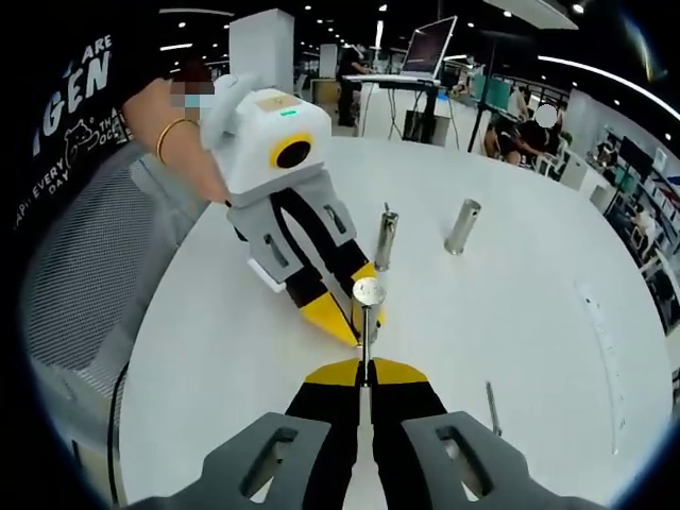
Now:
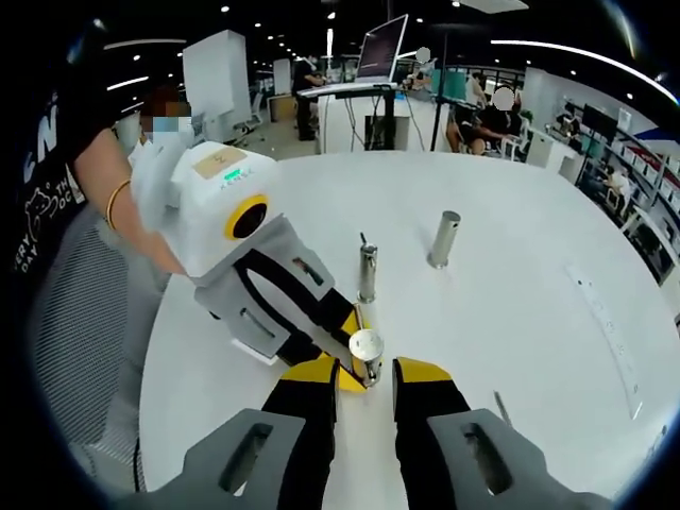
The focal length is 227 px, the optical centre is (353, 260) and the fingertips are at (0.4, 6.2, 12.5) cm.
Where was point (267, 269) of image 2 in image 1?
[298, 211]
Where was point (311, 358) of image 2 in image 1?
[317, 295]
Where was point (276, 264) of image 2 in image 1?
[308, 206]
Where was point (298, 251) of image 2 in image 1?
[329, 200]
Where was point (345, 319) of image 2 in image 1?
[357, 270]
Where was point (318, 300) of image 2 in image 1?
[337, 245]
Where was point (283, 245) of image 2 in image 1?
[317, 192]
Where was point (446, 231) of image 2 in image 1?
[465, 219]
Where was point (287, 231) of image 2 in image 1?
[324, 181]
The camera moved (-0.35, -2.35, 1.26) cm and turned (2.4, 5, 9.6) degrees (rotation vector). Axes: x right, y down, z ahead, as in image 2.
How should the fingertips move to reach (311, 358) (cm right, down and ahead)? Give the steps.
Same point in image 1: (317, 295)
Lens distortion: too large to triangulate
Estimated depth ≈ 13.2 cm
Right of the camera ≈ -2.6 cm
Down from the camera ≈ 6.2 cm
Offset = (right, down, depth) - fingertips = (-2.6, 6.2, 13.2) - (0.4, 6.2, 12.5) = (-3.0, 0.0, 0.7) cm
If I closed now, would that point be between the fingertips? maybe
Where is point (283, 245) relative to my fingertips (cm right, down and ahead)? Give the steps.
Same point in image 1: (317, 192)
Lens distortion: too large to triangulate
Estimated depth ≈ 15.3 cm
Right of the camera ≈ -4.9 cm
Down from the camera ≈ -1.0 cm
Offset = (right, down, depth) - fingertips = (-4.9, -1.0, 15.3) - (0.4, 6.2, 12.5) = (-5.3, -7.2, 2.8) cm
If I closed now, would that point be between the fingertips? no
